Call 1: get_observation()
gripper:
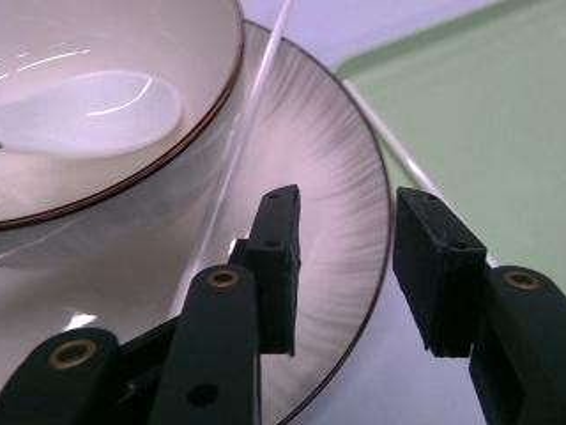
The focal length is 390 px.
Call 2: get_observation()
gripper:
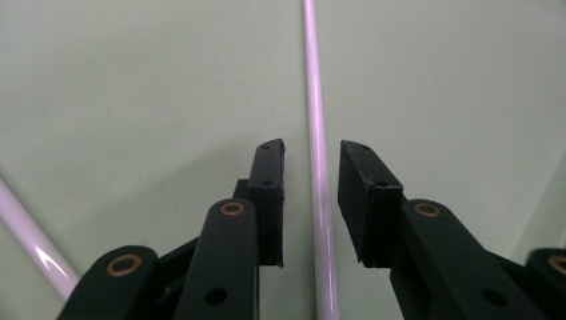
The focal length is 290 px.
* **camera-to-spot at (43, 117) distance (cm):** 11
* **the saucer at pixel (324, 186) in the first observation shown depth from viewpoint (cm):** 16
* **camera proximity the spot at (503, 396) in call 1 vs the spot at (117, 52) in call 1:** spot at (503, 396) in call 1
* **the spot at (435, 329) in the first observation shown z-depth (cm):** 8
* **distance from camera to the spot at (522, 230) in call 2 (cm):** 15
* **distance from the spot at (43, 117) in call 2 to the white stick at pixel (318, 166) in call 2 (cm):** 11
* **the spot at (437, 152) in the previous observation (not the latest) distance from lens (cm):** 19
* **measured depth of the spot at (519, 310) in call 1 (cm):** 6
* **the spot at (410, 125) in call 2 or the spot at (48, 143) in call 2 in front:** spot at (48, 143) in call 2
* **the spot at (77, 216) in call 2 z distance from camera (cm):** 10
